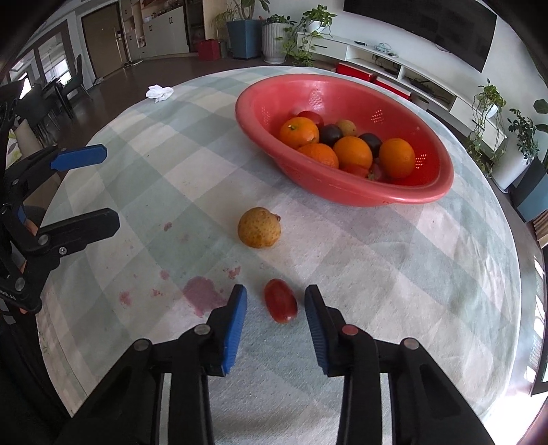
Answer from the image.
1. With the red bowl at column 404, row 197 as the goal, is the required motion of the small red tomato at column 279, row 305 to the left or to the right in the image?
right
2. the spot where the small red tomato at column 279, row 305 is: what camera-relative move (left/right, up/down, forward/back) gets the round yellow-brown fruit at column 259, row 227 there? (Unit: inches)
right 0.5, down 1.8 and back 0.5
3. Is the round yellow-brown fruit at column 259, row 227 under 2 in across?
Yes.
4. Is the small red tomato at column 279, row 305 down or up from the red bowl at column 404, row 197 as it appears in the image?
down
